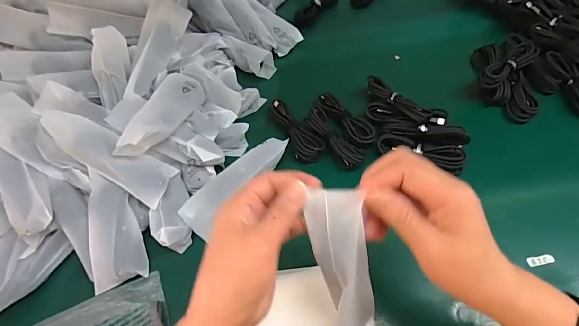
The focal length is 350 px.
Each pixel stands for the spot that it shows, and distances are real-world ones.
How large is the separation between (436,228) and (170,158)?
13.57 inches

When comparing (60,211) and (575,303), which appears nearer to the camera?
(575,303)

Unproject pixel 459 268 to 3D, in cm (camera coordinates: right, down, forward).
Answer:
(11.3, 7.0, 22.0)

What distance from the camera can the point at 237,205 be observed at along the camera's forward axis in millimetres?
256

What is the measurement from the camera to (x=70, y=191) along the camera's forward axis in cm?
42.5

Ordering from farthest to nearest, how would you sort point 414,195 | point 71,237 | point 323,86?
1. point 323,86
2. point 71,237
3. point 414,195

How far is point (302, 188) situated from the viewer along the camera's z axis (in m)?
0.26

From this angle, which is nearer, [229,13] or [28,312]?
[28,312]

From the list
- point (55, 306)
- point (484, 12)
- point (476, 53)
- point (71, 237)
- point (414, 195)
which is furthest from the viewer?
point (484, 12)

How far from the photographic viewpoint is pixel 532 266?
14.15 inches

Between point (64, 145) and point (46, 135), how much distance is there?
0.02 meters

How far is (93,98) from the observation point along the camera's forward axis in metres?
0.47

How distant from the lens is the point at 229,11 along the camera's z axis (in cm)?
57.2

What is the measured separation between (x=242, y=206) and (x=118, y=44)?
12.64 inches

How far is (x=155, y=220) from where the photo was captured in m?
0.42

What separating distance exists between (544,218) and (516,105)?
162 millimetres

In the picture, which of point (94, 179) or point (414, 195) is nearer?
point (414, 195)

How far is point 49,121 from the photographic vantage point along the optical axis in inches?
16.31

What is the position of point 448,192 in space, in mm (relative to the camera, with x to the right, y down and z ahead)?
(104, 19, 218)

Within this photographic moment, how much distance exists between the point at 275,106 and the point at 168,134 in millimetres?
149

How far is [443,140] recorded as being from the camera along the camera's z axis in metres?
0.43

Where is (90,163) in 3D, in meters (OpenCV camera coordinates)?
(-0.230, 0.000, 0.423)

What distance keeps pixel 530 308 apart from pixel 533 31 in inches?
18.14
